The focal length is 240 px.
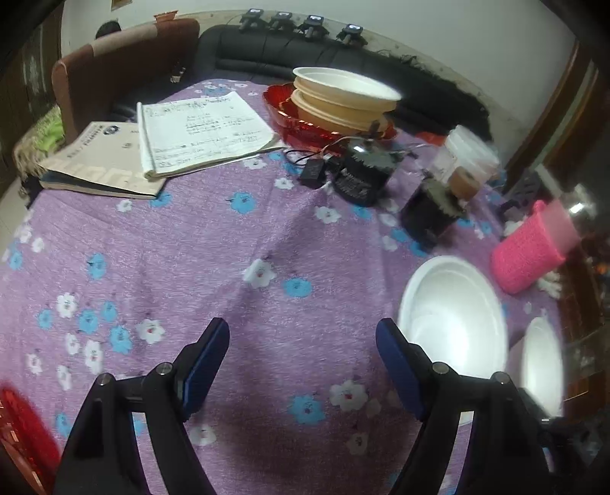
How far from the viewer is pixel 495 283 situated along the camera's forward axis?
23.4 centimetres

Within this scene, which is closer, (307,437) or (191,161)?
(307,437)

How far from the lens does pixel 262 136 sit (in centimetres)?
26.6

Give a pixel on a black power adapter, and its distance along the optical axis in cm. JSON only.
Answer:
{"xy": [312, 173], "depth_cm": 23.2}

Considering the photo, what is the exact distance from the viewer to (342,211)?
0.756 feet

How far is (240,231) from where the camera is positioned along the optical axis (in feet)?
0.625

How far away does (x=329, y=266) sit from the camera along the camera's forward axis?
190mm

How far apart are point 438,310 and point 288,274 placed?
0.134 metres

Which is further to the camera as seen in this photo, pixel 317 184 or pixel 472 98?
pixel 472 98

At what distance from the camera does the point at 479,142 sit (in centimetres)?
22.9

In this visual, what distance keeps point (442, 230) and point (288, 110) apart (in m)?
0.239

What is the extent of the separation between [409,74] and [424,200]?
3.730 feet

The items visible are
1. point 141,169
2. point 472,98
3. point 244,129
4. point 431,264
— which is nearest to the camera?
point 431,264

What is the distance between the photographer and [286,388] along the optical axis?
0.134 meters

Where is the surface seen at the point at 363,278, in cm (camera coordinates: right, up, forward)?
(5.1, -1.7, 19.1)

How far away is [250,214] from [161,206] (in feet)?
0.286

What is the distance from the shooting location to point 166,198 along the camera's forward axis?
19.2 cm

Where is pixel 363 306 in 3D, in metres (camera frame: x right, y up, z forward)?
(0.048, -0.038, 0.177)

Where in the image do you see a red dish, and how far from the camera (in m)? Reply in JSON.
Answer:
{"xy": [282, 114], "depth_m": 0.234}
